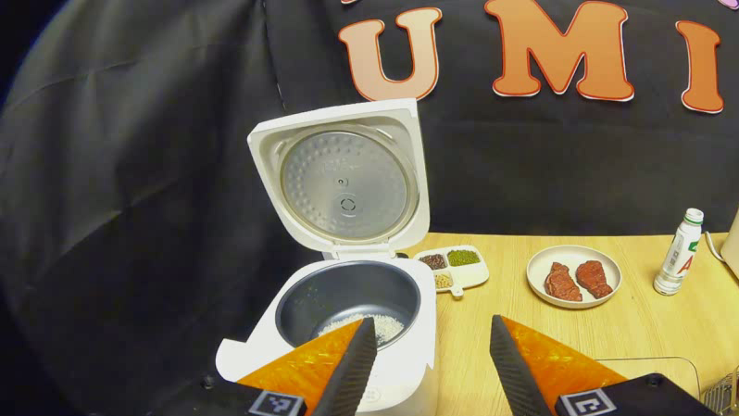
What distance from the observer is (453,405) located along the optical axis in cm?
29.8

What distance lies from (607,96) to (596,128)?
91 mm

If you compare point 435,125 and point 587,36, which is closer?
point 587,36

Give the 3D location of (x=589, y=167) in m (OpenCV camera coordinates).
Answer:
(0.509, -0.112, 0.550)

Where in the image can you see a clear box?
(657, 366)

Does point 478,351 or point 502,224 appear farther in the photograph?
point 502,224

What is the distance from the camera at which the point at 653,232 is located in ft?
1.647

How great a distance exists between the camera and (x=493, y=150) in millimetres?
663

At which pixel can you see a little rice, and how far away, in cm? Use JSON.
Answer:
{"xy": [388, 330], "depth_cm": 43.2}

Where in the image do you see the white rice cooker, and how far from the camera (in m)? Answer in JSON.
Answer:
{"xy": [404, 392], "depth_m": 0.199}

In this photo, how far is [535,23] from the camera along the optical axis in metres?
0.467

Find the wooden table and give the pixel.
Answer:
(670, 325)

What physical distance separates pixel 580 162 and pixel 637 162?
0.510ft

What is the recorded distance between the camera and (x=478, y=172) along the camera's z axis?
70.7 centimetres

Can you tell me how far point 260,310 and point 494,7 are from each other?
47.95 inches

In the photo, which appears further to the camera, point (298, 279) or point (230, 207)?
point (230, 207)

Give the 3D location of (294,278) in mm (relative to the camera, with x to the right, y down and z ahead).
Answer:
(-123, 126, 454)

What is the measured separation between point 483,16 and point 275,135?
0.576m

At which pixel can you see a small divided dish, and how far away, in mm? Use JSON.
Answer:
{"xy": [454, 266], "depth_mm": 601}

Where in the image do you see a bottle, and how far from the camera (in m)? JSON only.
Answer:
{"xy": [679, 243], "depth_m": 0.290}

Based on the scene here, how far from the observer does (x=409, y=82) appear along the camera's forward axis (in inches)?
27.76

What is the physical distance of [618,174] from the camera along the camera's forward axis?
515 mm

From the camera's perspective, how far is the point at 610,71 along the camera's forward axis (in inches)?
16.77
